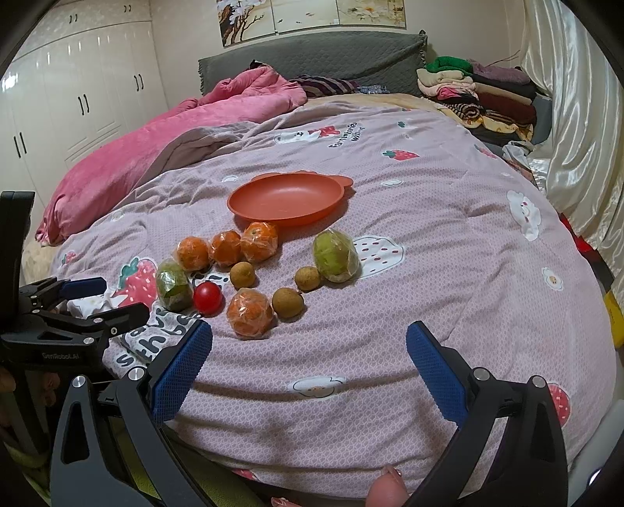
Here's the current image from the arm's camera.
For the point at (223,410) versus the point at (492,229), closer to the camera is the point at (223,410).
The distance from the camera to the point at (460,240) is 0.225 m.
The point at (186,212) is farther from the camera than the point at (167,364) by 0.268 m.
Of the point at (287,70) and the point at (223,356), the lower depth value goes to the point at (223,356).
